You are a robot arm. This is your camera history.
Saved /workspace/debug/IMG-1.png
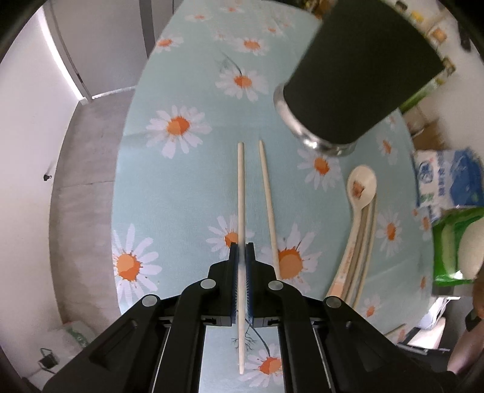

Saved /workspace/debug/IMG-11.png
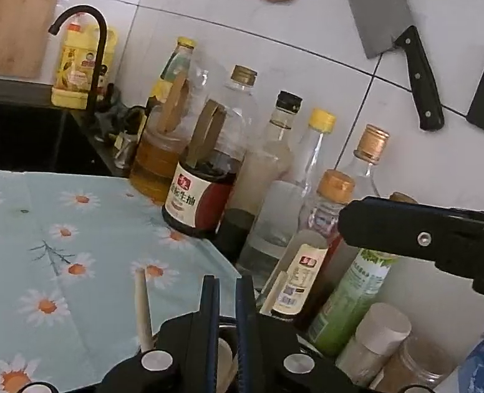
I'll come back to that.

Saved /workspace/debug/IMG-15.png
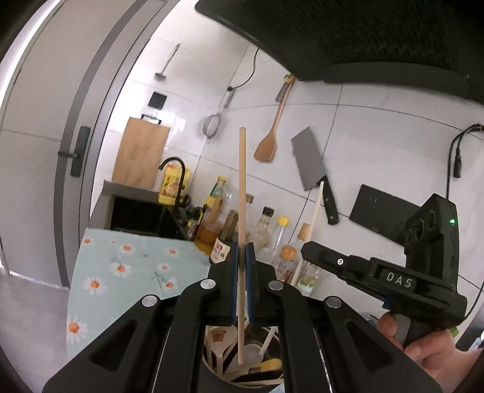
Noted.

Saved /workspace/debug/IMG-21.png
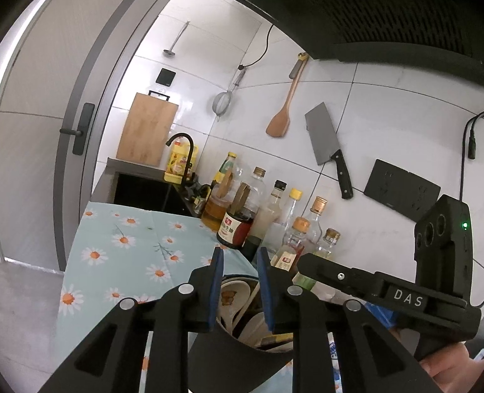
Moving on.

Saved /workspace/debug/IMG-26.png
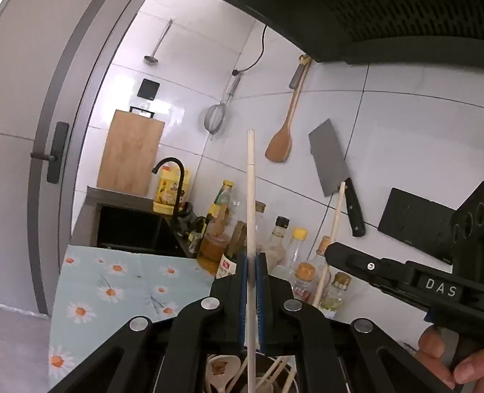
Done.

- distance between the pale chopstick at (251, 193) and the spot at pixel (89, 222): 76.9 cm.
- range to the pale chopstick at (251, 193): 13.2 cm.
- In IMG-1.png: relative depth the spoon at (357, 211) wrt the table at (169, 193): 2.5 cm.
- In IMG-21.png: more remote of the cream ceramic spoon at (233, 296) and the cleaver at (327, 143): The cleaver.
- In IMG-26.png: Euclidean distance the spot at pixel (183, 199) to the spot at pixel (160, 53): 72.4 cm.
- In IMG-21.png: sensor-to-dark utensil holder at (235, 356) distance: 10.8 cm.
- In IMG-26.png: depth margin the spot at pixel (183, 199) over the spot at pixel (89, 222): 41.1 cm.
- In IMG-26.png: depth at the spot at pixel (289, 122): 64.9 cm.
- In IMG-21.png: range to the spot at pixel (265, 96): 74.0 cm.
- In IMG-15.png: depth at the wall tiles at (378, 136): 34.6 cm.
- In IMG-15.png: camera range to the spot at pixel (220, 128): 97.0 cm.
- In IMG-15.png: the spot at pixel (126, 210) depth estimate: 85.0 cm.
